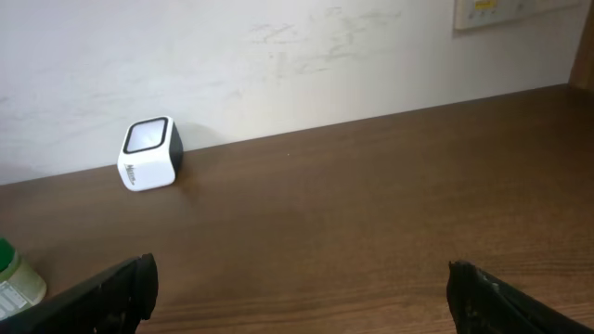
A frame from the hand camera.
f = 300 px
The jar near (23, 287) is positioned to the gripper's left.
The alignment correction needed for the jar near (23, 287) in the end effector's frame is 28.2 cm to the left and 17.2 cm down.
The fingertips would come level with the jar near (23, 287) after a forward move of 15.6 cm.
